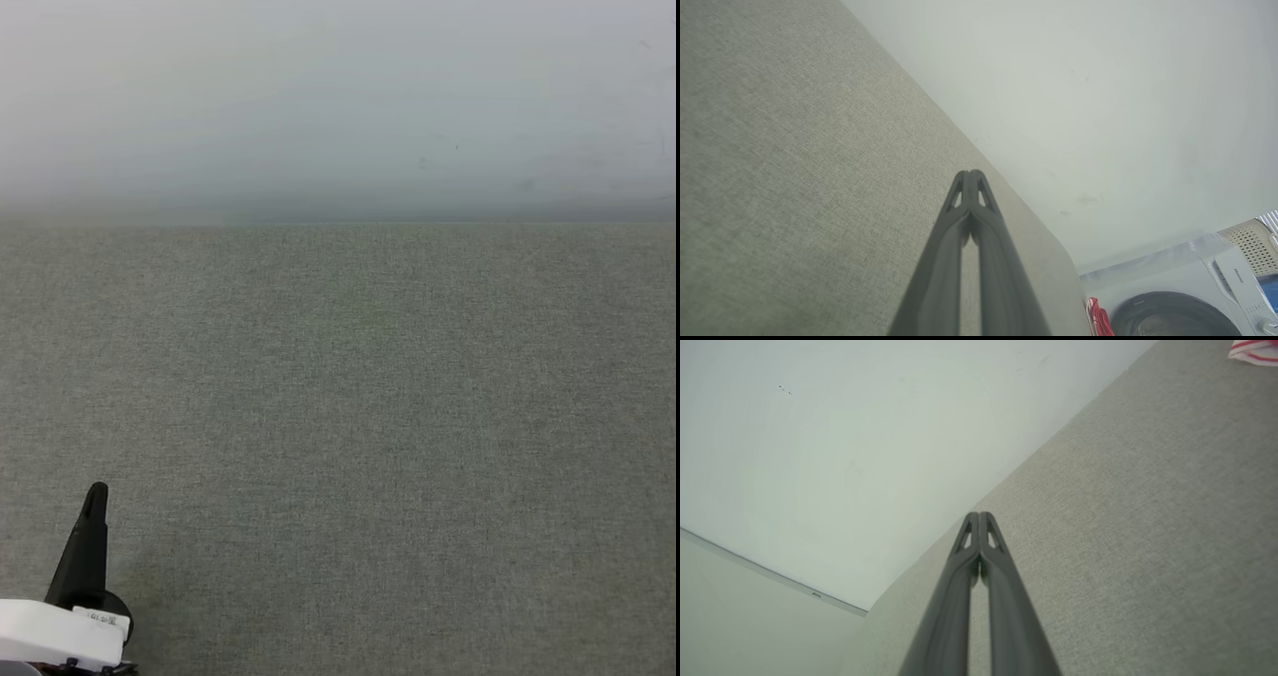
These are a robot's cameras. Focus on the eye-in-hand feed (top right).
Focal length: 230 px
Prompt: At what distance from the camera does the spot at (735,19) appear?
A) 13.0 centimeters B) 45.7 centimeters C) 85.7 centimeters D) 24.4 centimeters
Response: A) 13.0 centimeters

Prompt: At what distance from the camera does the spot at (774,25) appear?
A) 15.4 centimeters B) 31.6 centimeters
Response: A) 15.4 centimeters

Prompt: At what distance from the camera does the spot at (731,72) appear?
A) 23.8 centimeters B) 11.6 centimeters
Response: B) 11.6 centimeters

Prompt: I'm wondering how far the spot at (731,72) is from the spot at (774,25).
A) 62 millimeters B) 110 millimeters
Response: A) 62 millimeters

